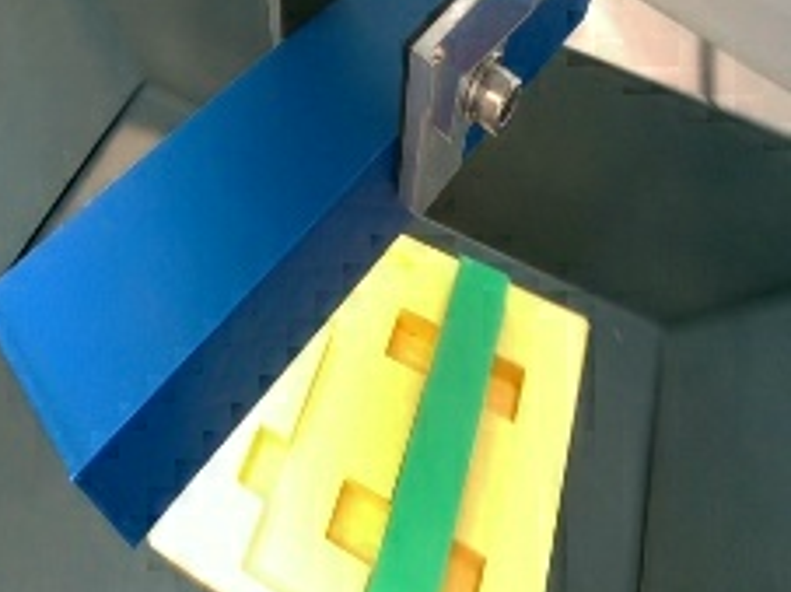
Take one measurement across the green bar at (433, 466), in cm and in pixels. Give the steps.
Physical size ≈ 3.7 cm
Endpoints: (402, 459), (464, 473)
Size in the image = √((464 - 402)² + (473 - 459)²) = 64 px
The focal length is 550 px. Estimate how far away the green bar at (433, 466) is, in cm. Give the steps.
Distance = focal length · physical size / size in the image = 550 · 3.7 / 64 = 31.8 cm
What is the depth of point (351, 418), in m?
0.376
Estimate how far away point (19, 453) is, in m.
0.416
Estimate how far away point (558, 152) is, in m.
0.413
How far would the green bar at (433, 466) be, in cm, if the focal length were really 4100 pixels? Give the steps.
Distance = focal length · physical size / size in the image = 4100 · 3.7 / 64 = 237.0 cm
